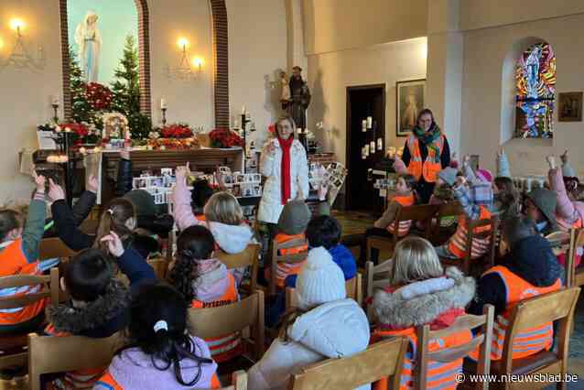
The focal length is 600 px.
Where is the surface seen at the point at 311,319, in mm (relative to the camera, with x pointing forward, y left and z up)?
(2051, -68, -429)

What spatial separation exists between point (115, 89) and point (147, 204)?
7.18 meters

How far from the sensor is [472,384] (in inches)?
106

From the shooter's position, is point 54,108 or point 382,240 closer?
point 382,240

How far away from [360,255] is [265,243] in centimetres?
124

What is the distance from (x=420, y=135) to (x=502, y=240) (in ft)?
9.60

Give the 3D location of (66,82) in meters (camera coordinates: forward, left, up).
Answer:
(9.70, 3.67, 1.82)

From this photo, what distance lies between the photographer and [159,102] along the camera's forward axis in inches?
422

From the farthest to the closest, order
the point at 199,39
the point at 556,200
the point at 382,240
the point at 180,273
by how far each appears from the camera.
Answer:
the point at 199,39
the point at 382,240
the point at 556,200
the point at 180,273

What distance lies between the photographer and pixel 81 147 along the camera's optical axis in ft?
27.5

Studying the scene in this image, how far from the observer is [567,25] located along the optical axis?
7559 mm

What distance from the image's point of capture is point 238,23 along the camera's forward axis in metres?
11.4

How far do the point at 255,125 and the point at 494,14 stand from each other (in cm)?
511

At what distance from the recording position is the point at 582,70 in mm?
7457

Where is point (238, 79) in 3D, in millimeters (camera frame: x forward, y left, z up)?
(11516, 1033, 2233)

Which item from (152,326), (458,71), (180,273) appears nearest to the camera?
(152,326)

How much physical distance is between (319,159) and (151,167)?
11.3 feet

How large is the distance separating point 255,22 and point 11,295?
9599mm

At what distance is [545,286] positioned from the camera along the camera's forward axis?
9.25 ft

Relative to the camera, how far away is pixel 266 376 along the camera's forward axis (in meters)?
2.13

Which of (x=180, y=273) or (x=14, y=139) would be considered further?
(x=14, y=139)

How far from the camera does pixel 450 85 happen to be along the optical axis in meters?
8.79
